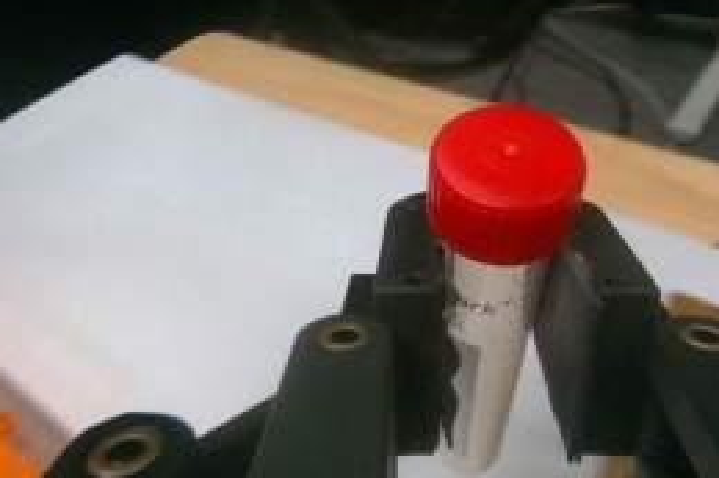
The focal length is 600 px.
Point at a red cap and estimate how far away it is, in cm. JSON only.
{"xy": [507, 178], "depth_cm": 6.9}
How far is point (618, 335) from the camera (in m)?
0.074
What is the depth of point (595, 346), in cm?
7.4
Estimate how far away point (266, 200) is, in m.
0.389
